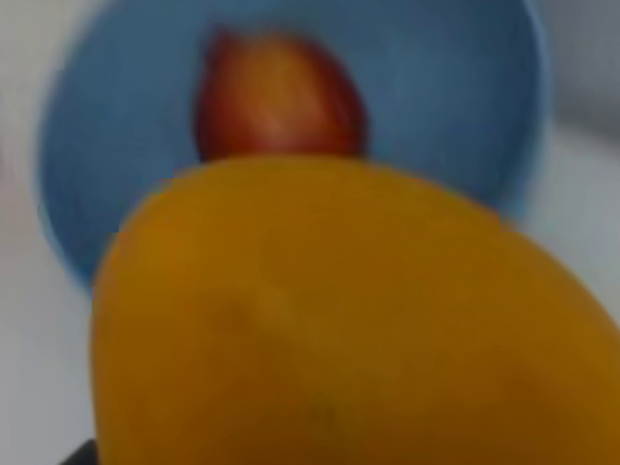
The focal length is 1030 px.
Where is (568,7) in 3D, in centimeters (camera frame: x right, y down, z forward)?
(10.1, -8.9, 40.4)

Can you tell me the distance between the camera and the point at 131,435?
0.329ft

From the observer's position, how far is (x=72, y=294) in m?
0.490

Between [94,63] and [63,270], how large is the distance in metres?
0.100

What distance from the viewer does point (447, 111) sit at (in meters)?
0.436

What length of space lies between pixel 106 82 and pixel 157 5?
0.136 ft

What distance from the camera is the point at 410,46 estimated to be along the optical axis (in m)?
0.449

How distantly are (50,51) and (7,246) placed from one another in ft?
0.400

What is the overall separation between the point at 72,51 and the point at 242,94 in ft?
0.271

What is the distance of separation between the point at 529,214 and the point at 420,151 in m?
0.053

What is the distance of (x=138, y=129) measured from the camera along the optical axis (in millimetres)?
472

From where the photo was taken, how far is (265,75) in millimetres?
435

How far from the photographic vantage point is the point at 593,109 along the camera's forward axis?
1.449 feet

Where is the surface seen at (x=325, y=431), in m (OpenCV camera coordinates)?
(0.001, 0.018, 0.093)

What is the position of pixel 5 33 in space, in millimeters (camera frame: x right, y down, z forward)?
(-166, -109, 593)

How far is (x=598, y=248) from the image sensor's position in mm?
412

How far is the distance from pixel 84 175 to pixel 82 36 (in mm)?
64

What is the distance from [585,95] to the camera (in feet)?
1.451
